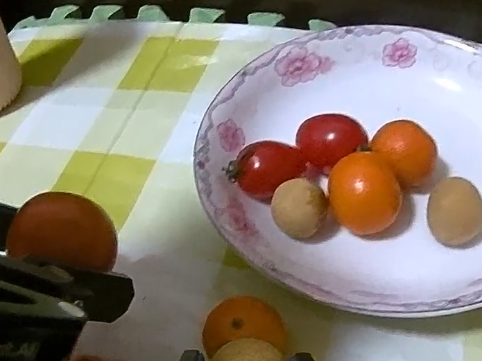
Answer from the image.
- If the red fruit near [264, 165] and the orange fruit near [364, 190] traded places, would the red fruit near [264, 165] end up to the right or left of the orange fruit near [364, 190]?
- Right.
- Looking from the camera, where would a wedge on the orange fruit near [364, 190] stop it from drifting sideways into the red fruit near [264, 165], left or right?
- Left.
